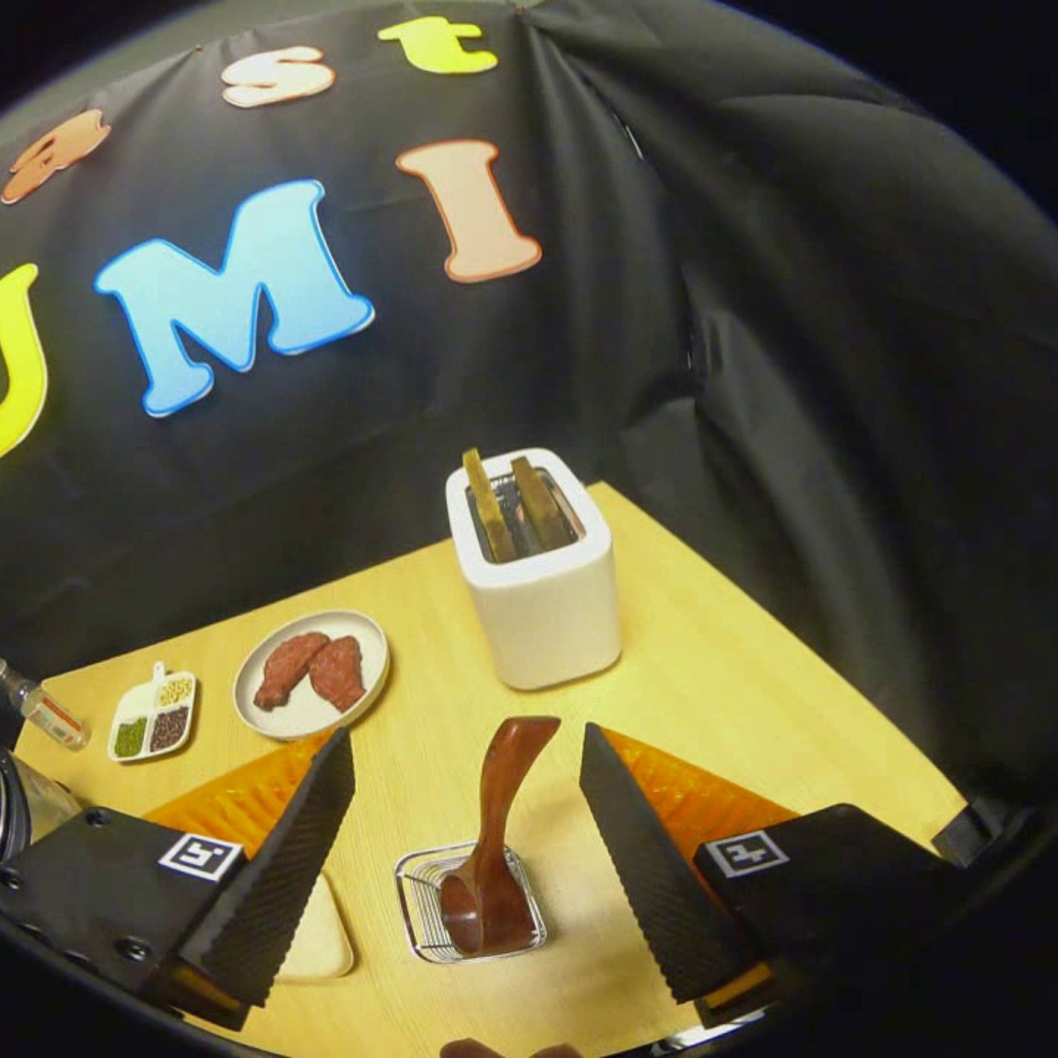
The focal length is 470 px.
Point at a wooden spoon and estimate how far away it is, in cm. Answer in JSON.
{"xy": [495, 803], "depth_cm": 19.7}
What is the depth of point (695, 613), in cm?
43.4
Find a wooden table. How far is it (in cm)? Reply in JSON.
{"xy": [700, 675], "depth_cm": 37.2}
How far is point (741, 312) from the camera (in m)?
0.578
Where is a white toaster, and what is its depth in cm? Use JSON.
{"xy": [544, 588], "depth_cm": 34.0}
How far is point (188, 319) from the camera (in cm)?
50.3
